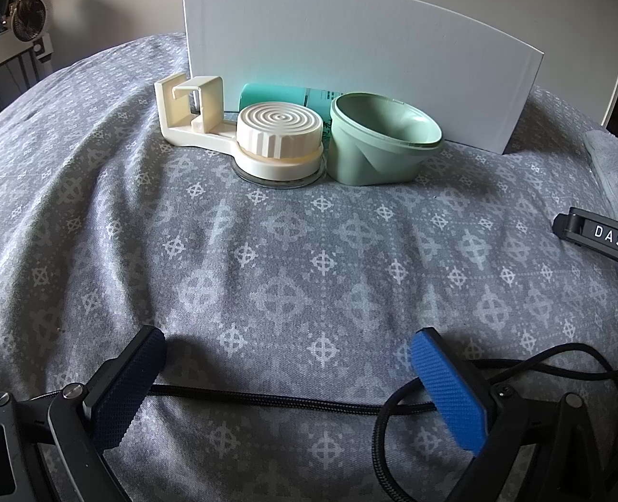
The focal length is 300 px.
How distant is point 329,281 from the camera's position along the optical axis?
13.7cm

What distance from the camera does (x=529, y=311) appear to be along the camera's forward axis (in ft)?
0.444

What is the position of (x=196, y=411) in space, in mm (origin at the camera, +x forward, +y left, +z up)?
(96, 42, -61)

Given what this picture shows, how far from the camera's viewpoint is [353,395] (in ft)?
0.351

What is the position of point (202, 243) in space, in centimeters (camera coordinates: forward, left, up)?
(14.2, 5.3, 0.4)

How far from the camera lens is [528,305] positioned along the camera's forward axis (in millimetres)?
138

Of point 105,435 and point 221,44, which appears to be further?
point 221,44

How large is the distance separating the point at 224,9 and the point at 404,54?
0.133 meters

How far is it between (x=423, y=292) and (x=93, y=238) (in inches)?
6.98

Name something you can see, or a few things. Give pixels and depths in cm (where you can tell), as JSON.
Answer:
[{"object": "black braided cable", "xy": [289, 401]}, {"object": "white box", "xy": [351, 64], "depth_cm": 18.7}, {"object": "pale green slanted cup", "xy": [379, 139], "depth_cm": 14.9}, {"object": "teal bottle", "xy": [279, 94], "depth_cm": 18.9}, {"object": "cream suction-cup holder", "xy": [241, 131], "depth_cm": 15.2}, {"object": "grey patterned cloth", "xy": [271, 262], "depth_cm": 14.0}]

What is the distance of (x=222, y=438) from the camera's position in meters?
0.091

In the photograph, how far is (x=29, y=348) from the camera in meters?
0.089

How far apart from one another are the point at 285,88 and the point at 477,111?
0.159 meters

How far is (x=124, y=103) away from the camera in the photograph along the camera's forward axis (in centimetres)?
22.4

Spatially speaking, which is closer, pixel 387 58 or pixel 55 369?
pixel 55 369

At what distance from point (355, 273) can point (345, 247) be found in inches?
0.62

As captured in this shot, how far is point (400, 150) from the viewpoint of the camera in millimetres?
154
